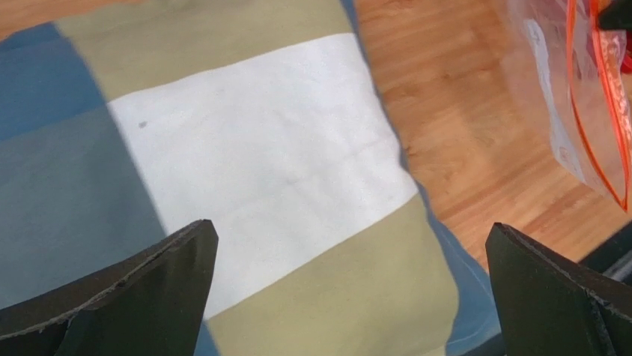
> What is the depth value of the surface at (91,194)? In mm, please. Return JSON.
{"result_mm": 270}
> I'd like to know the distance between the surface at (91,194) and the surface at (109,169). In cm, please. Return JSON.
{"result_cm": 1.6}
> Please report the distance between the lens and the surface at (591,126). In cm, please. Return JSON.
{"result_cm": 33.9}
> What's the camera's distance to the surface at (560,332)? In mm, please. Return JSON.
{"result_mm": 95}
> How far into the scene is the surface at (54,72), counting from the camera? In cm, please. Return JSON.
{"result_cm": 29.3}
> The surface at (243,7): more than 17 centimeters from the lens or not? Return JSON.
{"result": true}
